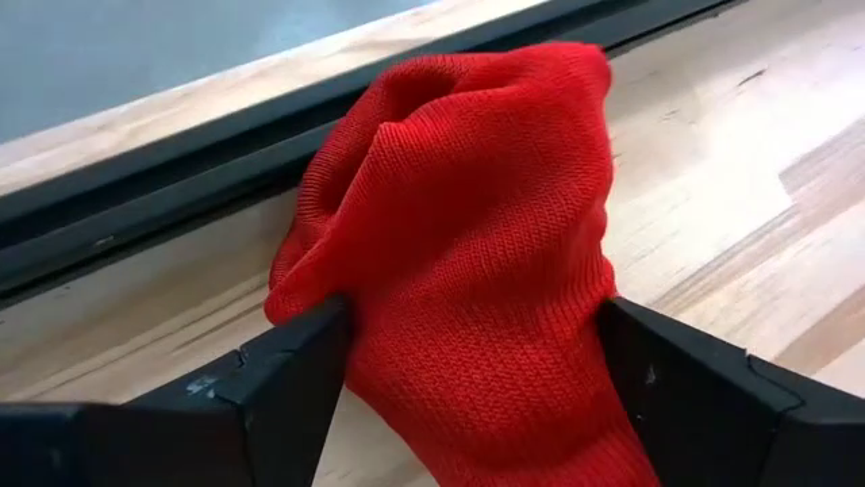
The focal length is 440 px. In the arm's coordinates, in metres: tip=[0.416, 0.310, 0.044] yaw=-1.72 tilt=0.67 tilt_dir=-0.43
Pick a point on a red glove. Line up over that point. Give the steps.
Red glove: pixel (466, 257)
Going straight down, the gripper lands at: (475, 323)
Gap right in the image ≈ -0.008 m
Gap up in the image ≈ 0.011 m
Image right, in the arm's axes = (cos(yaw), sin(yaw)) = (cos(-1.72), sin(-1.72)) = (-0.149, -0.989)
Image up, in the arm's axes = (-sin(yaw), cos(yaw)) = (0.989, -0.149)
Move = gap right * image right + gap up * image up = -0.008 * (-0.149, -0.989) + 0.011 * (0.989, -0.149) = (0.012, 0.006) m
Target = tip + move = (0.416, 0.310) + (0.012, 0.006) = (0.428, 0.316) m
Length of the move = sqrt(0.012^2 + 0.006^2) = 0.013 m
Lined up before moving (within 0.02 m)? 0.013 < 0.02, so yes
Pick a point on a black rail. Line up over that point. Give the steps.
Black rail: pixel (203, 169)
Going straight down, the gripper lands at: (475, 323)
Gap right in the image ≈ -0.069 m
Gap up in the image ≈ 0.037 m
Image right, in the arm's axes = (cos(yaw), sin(yaw)) = (cos(-1.72), sin(-1.72)) = (-0.149, -0.989)
Image up, in the arm's axes = (-sin(yaw), cos(yaw)) = (0.989, -0.149)
Move = gap right * image right + gap up * image up = -0.069 * (-0.149, -0.989) + 0.037 * (0.989, -0.149) = (0.047, 0.063) m
Target = tip + move = (0.416, 0.310) + (0.047, 0.063) = (0.463, 0.373) m
Length of the move = sqrt(0.047^2 + 0.063^2) = 0.079 m
Lined up before moving (within 0.02 m)? 0.079 >= 0.02, so no
